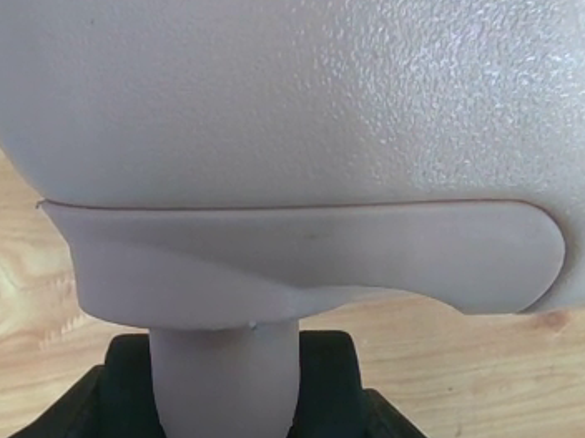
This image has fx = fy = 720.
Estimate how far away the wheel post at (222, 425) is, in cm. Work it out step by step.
Physical span ≈ 1.9 cm
Edges: (163, 425), (290, 425)
Span in the image = 290 − 163 = 127 px
Depth = focal length × physical span / span in the image = 720 × 1.9 / 127 = 10.8 cm
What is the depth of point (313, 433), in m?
0.111
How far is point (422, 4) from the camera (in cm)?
7.0
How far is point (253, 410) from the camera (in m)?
0.107
